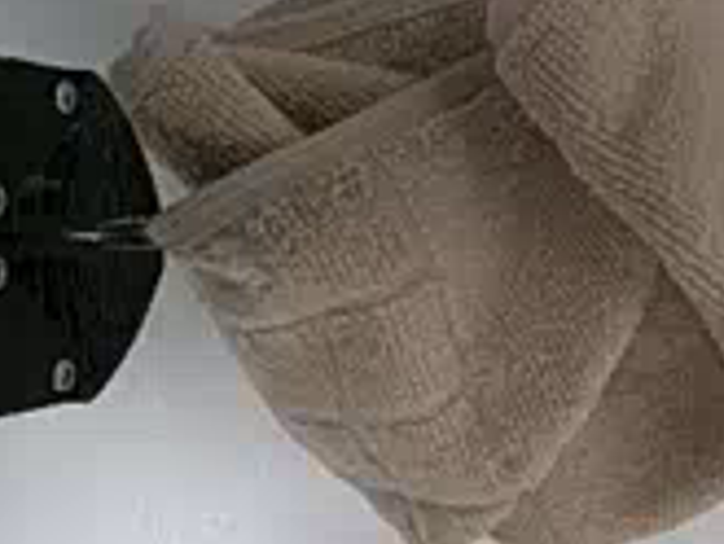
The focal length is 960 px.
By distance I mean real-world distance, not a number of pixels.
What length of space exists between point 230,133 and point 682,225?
0.100 meters

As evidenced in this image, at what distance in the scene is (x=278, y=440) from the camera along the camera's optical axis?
302 millimetres

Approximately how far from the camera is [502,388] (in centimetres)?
22.2

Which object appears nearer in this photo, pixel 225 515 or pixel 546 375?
pixel 546 375

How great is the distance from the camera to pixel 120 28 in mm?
244

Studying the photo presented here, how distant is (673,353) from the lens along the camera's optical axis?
232 millimetres

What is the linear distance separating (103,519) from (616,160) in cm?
18.7

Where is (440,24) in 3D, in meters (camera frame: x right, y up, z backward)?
(0.019, 0.059, -0.225)

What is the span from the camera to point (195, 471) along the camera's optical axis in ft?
0.974

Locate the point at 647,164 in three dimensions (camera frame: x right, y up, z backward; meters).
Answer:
(0.063, 0.024, -0.204)

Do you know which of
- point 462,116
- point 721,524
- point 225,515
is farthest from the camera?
point 721,524

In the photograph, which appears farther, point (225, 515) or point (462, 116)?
point (225, 515)

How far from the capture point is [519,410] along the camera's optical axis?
222mm

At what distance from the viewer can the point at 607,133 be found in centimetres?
20.2

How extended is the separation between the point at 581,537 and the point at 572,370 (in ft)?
0.170

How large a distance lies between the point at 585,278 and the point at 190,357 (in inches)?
4.71

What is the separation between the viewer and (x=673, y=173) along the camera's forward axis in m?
0.205

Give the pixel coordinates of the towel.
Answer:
[414, 344]
